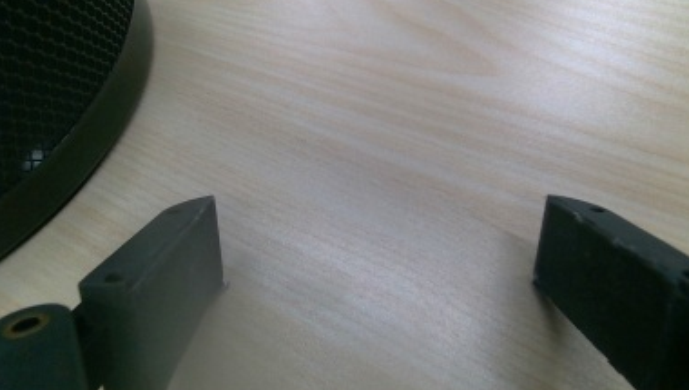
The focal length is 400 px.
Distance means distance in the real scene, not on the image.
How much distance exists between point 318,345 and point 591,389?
0.217 feet

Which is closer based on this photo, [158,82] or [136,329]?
[136,329]

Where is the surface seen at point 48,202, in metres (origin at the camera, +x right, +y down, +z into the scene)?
(-0.083, 0.002, 0.110)

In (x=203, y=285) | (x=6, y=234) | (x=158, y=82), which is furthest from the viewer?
(x=158, y=82)

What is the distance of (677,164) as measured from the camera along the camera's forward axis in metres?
0.122

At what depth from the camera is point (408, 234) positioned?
4.40 inches

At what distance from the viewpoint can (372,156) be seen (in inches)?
4.88

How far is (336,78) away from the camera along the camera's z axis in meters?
0.139

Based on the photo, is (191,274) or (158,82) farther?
(158,82)

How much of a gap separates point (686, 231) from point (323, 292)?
0.104 meters

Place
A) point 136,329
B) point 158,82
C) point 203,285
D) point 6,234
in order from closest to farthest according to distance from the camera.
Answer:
point 136,329, point 203,285, point 6,234, point 158,82

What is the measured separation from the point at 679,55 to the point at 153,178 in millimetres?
189

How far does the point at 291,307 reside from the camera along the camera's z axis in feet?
0.337

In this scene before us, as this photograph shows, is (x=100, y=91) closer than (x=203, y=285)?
No

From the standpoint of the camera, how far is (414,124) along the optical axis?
0.425 feet

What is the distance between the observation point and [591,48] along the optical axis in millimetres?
145

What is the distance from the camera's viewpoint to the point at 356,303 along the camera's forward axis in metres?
0.103

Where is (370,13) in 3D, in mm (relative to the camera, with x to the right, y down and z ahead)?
(10, -72, 155)

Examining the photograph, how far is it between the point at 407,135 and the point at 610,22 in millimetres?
99

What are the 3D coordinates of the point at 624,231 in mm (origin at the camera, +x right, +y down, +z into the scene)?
(51, 7, 71)

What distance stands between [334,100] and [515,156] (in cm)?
6.2

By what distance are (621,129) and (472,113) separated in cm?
4.8

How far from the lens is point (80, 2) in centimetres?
10.6
